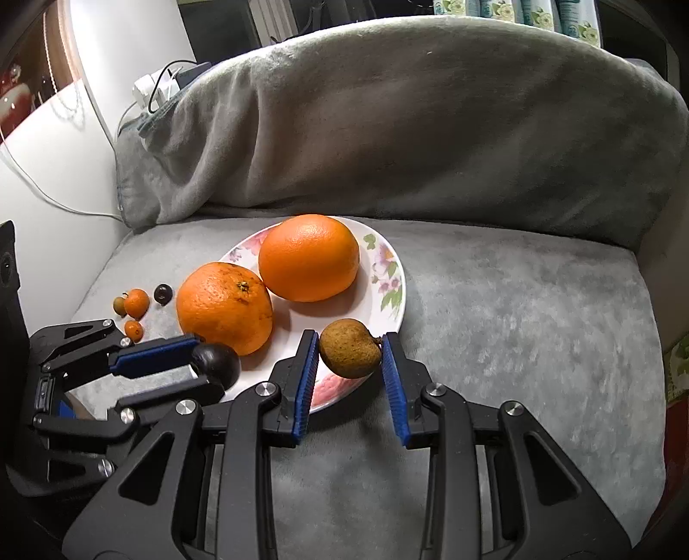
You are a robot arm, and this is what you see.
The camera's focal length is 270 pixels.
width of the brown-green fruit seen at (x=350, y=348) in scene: 2.9 cm
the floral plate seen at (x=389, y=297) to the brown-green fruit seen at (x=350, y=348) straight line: 7.0 cm
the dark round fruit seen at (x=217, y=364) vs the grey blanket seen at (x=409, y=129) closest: the dark round fruit
